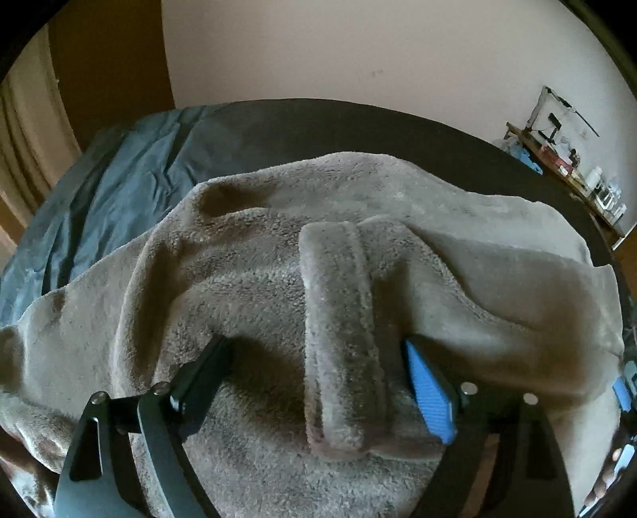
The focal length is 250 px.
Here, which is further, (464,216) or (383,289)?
(464,216)

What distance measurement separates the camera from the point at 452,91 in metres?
1.019

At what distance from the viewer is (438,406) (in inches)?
2.56

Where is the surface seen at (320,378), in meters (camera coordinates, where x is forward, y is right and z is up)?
(0.089, 0.001, -0.044)

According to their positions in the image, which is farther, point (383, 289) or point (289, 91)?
point (289, 91)

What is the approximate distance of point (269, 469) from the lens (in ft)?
0.253

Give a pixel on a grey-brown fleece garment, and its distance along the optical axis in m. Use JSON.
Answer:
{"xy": [259, 279], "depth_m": 0.115}

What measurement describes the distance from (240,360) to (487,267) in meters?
0.152

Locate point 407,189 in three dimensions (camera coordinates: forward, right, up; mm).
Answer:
(160, 64, 54)

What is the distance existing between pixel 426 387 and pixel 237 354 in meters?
0.081

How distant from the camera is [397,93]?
109.9 centimetres

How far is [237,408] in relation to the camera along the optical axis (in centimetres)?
9.0

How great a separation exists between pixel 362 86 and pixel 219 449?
4.963 feet

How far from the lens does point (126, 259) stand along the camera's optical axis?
0.120m

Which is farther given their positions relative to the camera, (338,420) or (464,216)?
(464,216)

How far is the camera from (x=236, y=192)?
5.44 inches

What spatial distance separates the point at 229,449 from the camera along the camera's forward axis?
80 millimetres

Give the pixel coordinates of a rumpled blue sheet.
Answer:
(120, 199)

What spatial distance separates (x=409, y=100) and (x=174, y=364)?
1.584m
